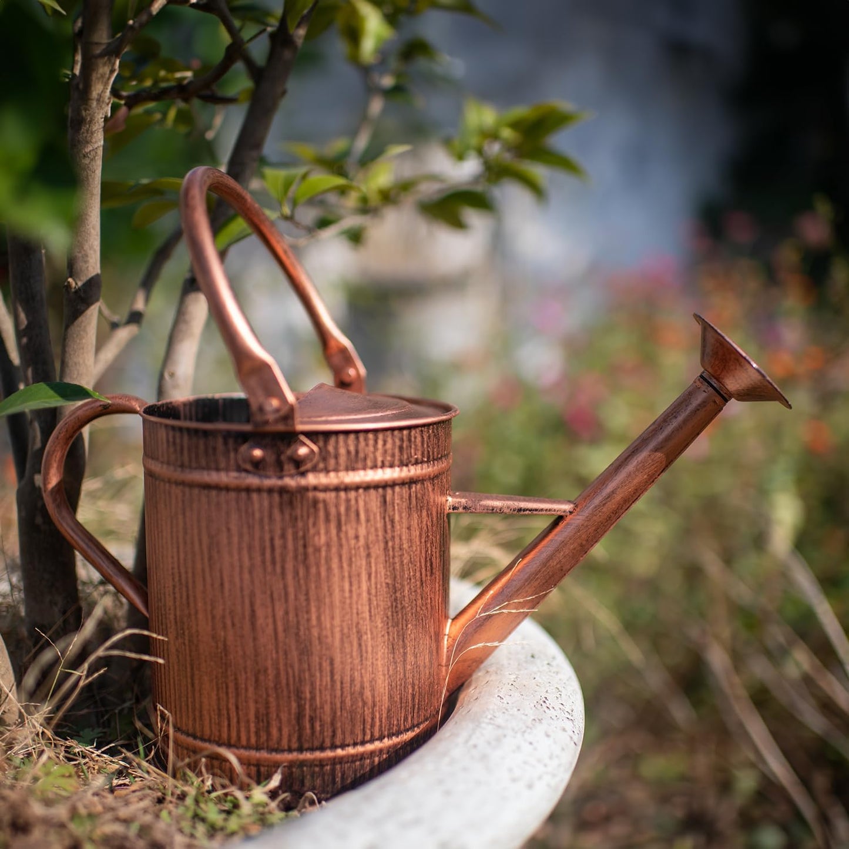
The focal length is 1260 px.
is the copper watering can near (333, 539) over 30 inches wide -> No
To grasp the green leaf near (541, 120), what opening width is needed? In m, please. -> It measures about 0.024 metres.
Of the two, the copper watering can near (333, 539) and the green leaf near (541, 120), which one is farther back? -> The green leaf, I'd say.
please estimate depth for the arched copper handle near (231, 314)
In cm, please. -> Approximately 60.6 centimetres.
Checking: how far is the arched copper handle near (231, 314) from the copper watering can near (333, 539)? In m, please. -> Around 0.126 metres.
